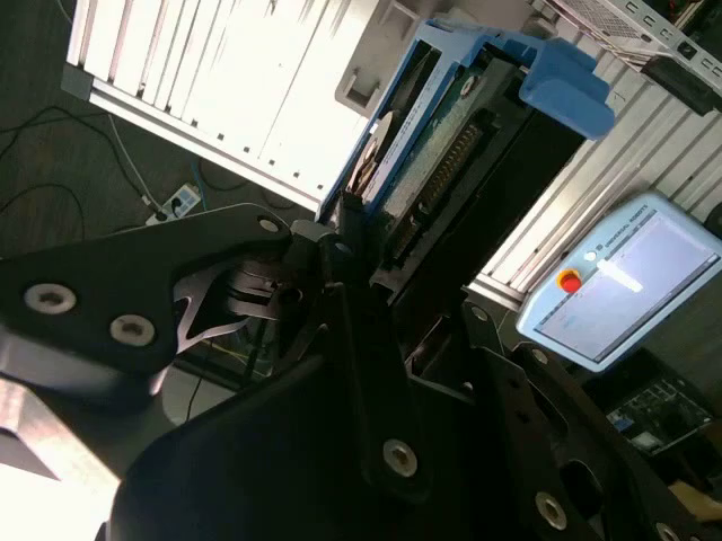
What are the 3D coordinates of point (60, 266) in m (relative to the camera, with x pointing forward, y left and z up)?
(0.073, 0.049, 0.000)

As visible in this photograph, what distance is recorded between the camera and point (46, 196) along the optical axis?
157.3 centimetres

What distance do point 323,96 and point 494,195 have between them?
558mm

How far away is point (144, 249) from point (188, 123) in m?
0.62

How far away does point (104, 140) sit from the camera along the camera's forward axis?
4.844ft

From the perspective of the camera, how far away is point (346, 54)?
0.58m

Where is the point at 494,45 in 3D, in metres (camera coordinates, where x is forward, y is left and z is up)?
(0.117, -0.036, 0.059)

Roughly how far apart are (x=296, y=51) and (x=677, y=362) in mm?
2133

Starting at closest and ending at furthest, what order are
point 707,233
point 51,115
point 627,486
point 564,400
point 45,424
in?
1. point 45,424
2. point 627,486
3. point 564,400
4. point 707,233
5. point 51,115

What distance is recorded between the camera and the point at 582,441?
9.9cm

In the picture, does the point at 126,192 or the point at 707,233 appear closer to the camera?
the point at 707,233

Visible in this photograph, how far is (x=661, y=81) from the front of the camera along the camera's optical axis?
0.47 metres

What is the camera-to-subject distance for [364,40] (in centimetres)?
57.2

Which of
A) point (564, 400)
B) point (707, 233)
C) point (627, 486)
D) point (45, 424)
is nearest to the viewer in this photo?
point (45, 424)

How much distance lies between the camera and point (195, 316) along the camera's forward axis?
98mm

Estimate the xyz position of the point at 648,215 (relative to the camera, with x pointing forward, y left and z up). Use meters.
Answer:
(0.656, -0.428, 0.078)

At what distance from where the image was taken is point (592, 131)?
9.5 cm

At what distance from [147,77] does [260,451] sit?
2.195 feet

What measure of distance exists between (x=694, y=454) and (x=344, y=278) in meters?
2.66

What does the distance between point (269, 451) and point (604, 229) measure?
28.21 inches

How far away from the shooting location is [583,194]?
2.230ft

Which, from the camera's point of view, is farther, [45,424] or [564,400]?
[564,400]

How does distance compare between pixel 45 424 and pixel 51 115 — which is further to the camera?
pixel 51 115
